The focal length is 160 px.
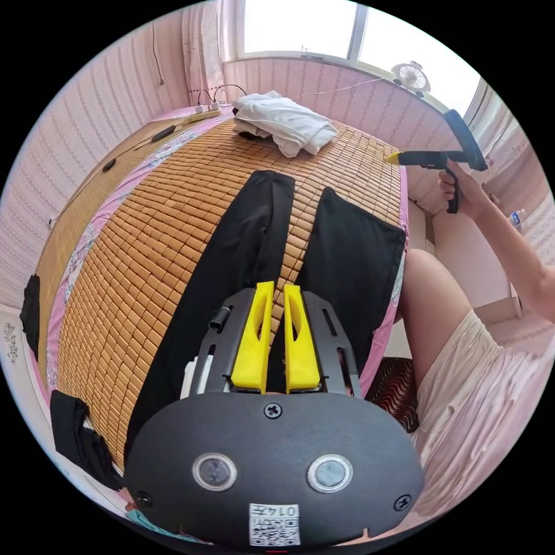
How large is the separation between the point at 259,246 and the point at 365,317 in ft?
0.874

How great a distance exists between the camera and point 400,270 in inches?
13.44

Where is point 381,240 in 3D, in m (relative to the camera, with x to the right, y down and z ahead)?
(0.264, -0.110, 0.360)

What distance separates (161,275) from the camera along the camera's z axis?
324mm

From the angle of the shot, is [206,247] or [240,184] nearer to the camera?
[206,247]

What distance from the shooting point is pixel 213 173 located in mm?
424

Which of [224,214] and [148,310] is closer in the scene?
[148,310]

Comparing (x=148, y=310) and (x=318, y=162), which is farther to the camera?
(x=318, y=162)

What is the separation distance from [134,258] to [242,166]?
1.397 feet

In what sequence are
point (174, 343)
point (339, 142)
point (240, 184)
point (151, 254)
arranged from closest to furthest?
point (174, 343) → point (151, 254) → point (240, 184) → point (339, 142)

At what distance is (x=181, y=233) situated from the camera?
1.174ft

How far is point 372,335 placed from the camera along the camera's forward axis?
0.296m

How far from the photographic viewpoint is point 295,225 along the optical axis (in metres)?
0.369

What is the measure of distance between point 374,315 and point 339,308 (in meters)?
0.086

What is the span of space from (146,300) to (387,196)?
0.770 metres

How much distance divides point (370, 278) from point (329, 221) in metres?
0.165

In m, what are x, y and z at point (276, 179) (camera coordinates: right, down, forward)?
(-0.006, -0.283, 0.391)

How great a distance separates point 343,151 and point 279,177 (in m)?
0.372

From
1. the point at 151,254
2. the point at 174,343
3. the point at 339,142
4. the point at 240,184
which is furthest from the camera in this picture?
the point at 339,142

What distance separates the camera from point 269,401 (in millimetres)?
49

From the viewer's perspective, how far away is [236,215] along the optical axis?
36.0 cm

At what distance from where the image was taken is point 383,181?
46.0cm

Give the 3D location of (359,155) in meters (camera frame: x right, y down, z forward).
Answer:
(0.337, -0.535, 0.503)
